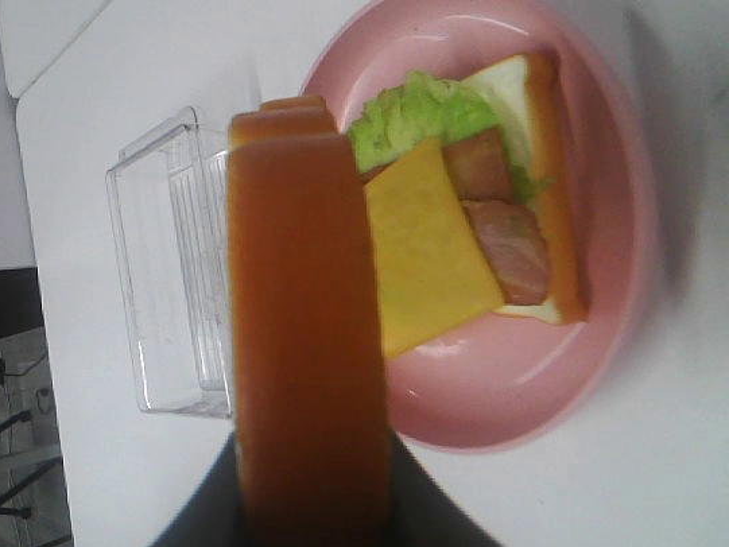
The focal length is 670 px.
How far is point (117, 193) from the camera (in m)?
0.527
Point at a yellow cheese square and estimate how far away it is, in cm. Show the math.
Pixel: (434, 275)
Edges: (381, 172), (445, 329)
Size in pixels = √((445 - 381)² + (329 - 172)²) = 170 px
Actual size ≈ 7.8 cm
Distance from the camera = focal length × actual size / size in pixels = 670 × 7.8 / 170 = 30.7 cm
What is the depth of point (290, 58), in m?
0.411
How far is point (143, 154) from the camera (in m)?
0.471
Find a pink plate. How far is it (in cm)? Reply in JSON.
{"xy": [488, 384], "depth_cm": 31.5}
